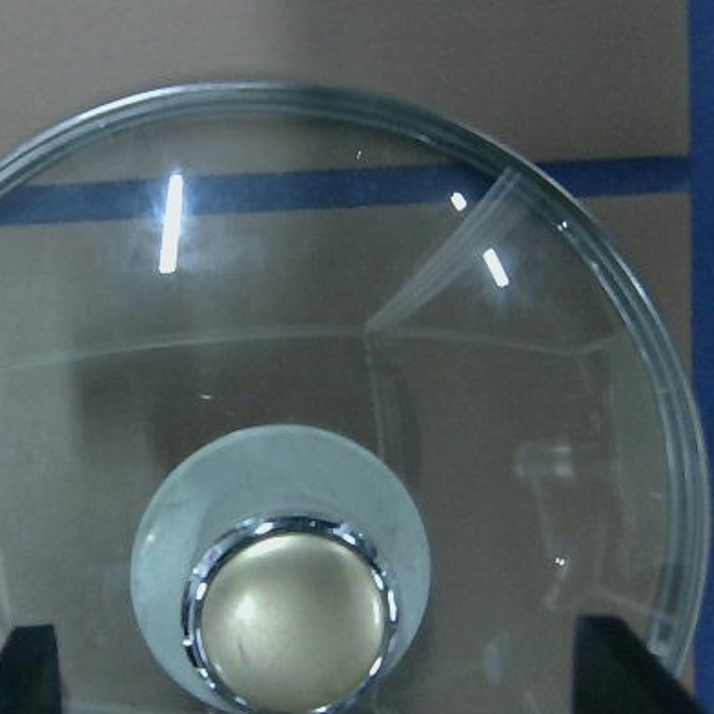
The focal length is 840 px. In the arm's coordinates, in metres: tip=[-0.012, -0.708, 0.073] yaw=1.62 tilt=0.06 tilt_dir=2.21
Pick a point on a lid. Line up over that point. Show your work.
Lid: at (265, 390)
Going straight down, the gripper lands at: (305, 630)
Offset right in the image ~ -0.003 m
Offset up in the image ~ 0.040 m
Image right, in the arm's axes = (cos(yaw), sin(yaw)) = (cos(1.62), sin(1.62)) = (-0.049, 0.999)
Image up, in the arm's axes = (-sin(yaw), cos(yaw)) = (-0.999, -0.049)
Move = offset right * image right + offset up * image up = -0.003 * (-0.049, 0.999) + 0.040 * (-0.999, -0.049) = (-0.040, -0.005) m
Goal = tip + move = (-0.012, -0.708) + (-0.040, -0.005) = (-0.052, -0.713) m
Length of the move = sqrt((-0.040)**2 + (-0.005)**2) = 0.040 m
Already lined up (within 0.02 m)? 0.040 >= 0.02, so no
